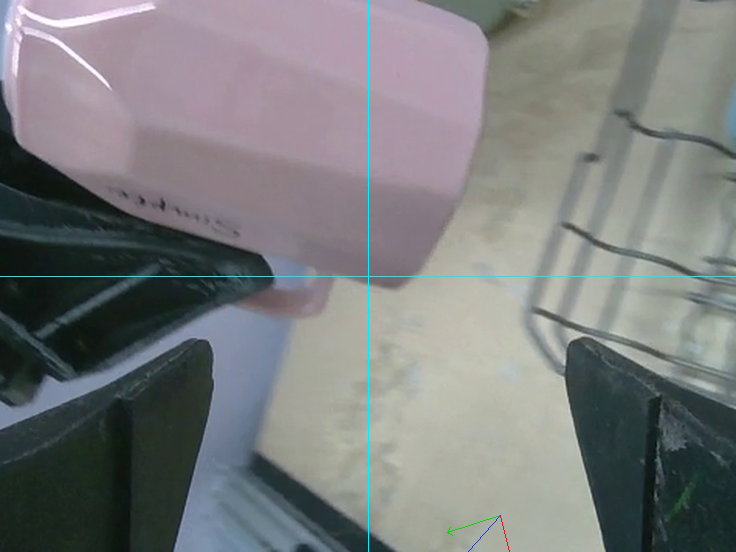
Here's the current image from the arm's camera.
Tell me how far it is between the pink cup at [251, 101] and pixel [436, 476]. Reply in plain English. About 17.5 in apart.
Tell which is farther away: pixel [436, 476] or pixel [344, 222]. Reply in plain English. Farther: pixel [436, 476]
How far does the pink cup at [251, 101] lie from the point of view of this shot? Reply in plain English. About 5.7 in.
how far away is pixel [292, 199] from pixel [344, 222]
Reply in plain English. 0.6 in or so.
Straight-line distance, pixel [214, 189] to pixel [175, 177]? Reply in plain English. I'd say 0.4 in.
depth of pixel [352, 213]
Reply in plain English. Its depth is about 6.2 in.
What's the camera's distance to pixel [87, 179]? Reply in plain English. Its depth is about 6.1 in.
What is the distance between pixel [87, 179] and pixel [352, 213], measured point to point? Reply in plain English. Straight line: 2.6 in.
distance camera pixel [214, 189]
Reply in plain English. Its depth is about 6.0 in.
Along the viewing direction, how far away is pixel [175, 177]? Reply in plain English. It's roughly 5.9 in from the lens.
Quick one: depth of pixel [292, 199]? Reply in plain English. Maybe 6.1 in.
